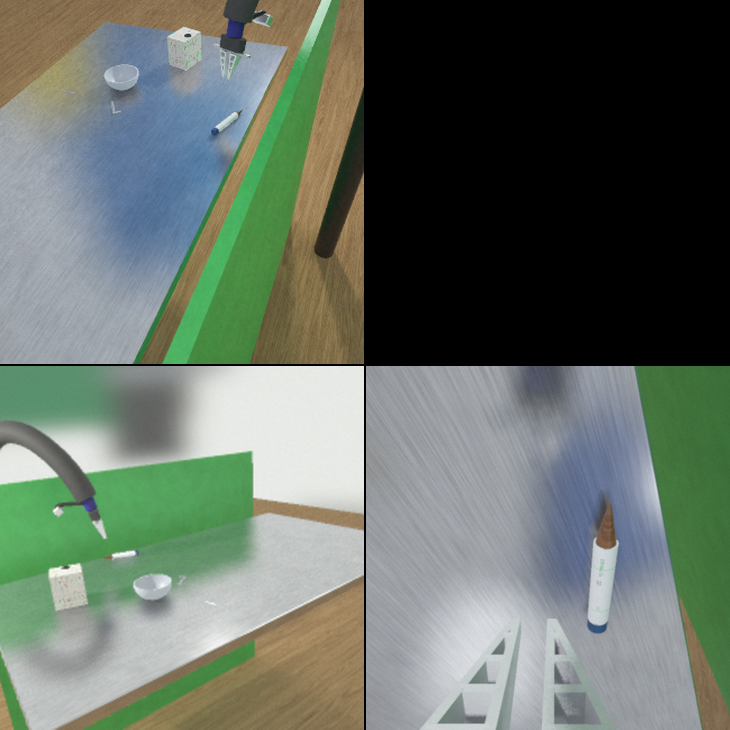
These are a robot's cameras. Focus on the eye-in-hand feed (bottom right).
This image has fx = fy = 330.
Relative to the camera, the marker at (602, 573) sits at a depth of 25 centimeters.
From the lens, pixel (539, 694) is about 39 centimeters away.
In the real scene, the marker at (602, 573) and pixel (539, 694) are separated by 22 centimeters, point to point.
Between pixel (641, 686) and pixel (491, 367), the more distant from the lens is pixel (641, 686).
